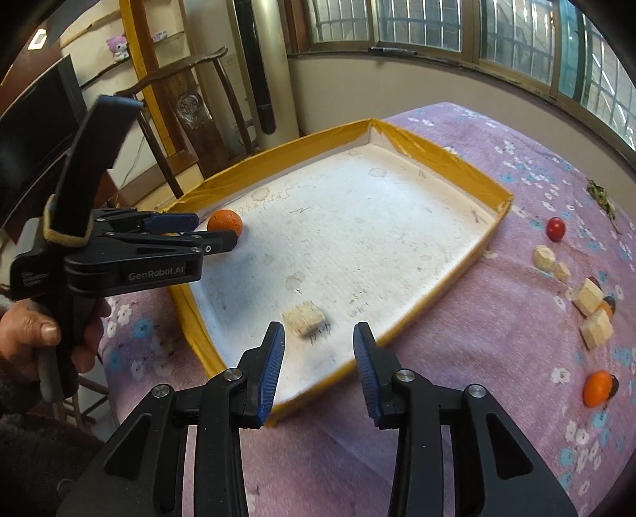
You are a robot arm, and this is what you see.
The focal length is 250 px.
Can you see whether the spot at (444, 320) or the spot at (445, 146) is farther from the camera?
spot at (445, 146)
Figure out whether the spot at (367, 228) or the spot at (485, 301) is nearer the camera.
spot at (485, 301)
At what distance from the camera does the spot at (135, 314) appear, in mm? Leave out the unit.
192
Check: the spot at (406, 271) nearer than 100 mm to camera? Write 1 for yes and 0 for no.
0
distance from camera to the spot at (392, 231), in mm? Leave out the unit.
226
